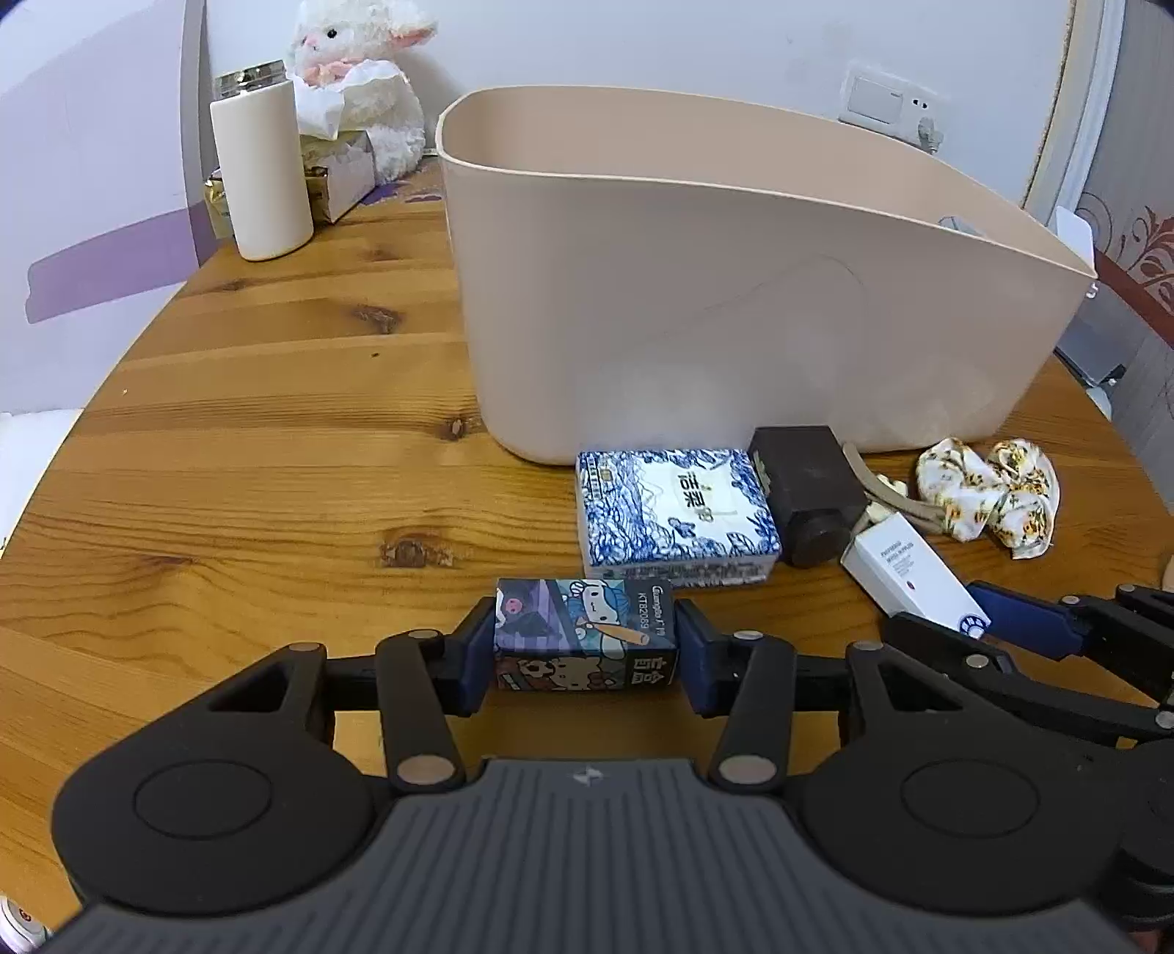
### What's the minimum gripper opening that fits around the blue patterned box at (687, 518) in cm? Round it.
6 centimeters.

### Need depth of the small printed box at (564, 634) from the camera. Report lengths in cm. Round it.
13 centimeters.

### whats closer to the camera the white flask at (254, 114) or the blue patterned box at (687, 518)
The blue patterned box.

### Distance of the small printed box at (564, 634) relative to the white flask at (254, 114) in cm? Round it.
37 centimeters.

